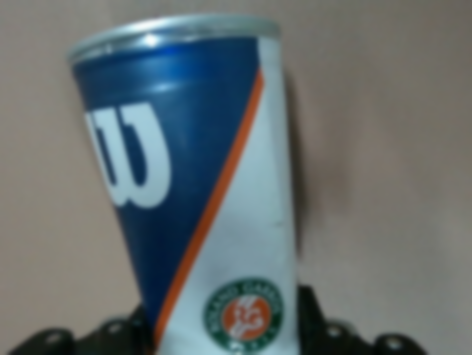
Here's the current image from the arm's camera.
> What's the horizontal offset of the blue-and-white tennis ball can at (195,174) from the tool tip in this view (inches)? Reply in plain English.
0.2 in left or so.
